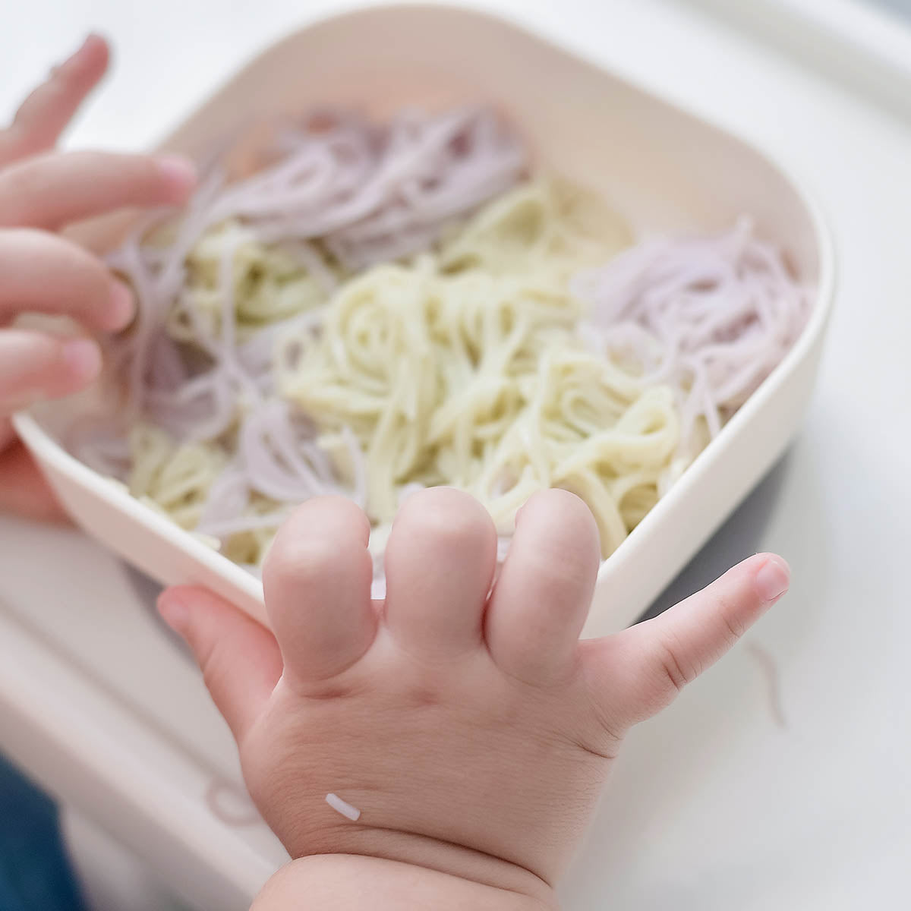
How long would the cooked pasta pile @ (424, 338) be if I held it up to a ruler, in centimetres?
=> I'd put the cooked pasta pile @ (424, 338) at 13.5 centimetres.
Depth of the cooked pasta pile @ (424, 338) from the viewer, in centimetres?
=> The cooked pasta pile @ (424, 338) sits about 30.9 centimetres away.
